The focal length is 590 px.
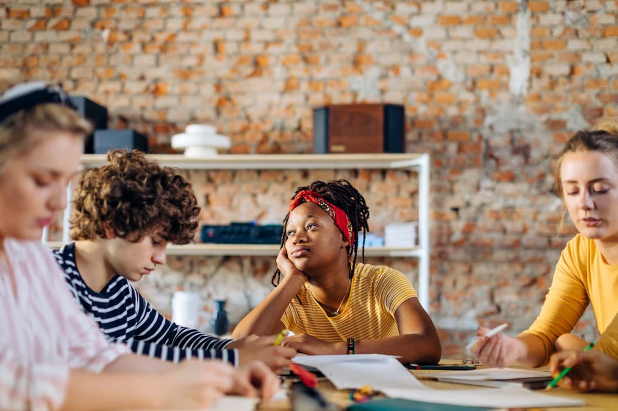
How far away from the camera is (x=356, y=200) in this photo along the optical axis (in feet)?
7.09

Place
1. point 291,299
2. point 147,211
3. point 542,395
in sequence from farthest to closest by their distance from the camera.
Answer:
point 291,299 > point 147,211 > point 542,395

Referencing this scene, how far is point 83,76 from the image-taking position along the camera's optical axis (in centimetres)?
381

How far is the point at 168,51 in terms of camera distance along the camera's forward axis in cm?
379

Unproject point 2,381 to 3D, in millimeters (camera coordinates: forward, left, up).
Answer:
(726, 375, -217)

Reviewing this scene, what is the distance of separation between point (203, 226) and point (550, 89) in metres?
2.24

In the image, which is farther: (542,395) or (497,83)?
(497,83)

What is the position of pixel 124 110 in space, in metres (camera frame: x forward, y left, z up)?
(3.79, 1.18, 0.61)

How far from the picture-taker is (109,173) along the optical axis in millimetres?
1345

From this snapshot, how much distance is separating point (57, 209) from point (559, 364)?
0.98 meters

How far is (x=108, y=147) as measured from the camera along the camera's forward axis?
11.2 ft

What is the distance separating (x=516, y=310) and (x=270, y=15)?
2361 millimetres

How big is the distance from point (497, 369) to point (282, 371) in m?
0.52

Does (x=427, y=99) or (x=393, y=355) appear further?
(x=427, y=99)

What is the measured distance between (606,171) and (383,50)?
94.8 inches

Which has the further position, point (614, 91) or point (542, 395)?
point (614, 91)

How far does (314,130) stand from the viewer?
11.4 ft

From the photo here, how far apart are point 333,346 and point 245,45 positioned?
2673mm

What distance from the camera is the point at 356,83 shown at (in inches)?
145

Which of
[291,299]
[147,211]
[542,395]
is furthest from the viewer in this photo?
[291,299]

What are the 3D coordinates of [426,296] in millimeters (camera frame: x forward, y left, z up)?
(3201, -636, -491)

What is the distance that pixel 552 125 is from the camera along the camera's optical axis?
357cm

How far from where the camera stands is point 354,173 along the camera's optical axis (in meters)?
3.62
